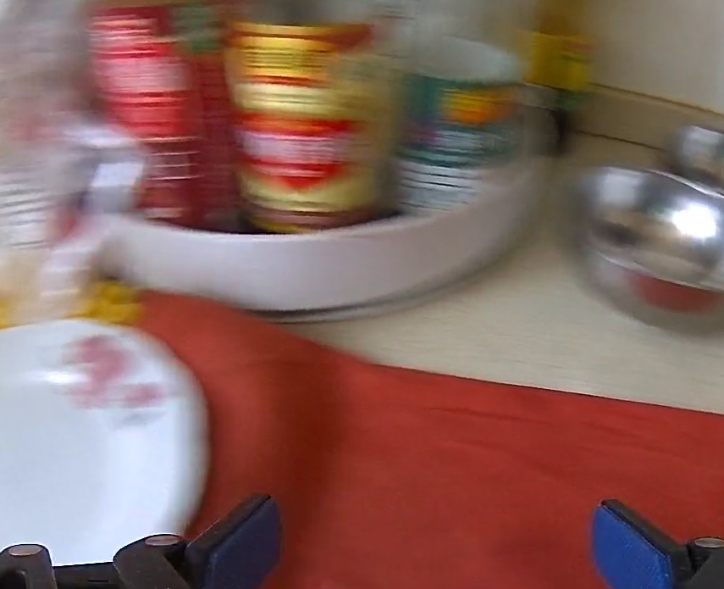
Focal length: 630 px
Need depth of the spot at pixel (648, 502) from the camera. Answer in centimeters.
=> About 24 centimeters from the camera.
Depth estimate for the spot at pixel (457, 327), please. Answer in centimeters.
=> Looks like 32 centimeters.
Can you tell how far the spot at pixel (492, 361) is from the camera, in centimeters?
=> The camera is 30 centimeters from the spot at pixel (492, 361).
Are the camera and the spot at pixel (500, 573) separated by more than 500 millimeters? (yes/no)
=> No.
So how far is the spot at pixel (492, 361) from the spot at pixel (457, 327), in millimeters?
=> roughly 29 millimeters
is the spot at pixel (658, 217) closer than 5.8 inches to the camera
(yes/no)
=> No.
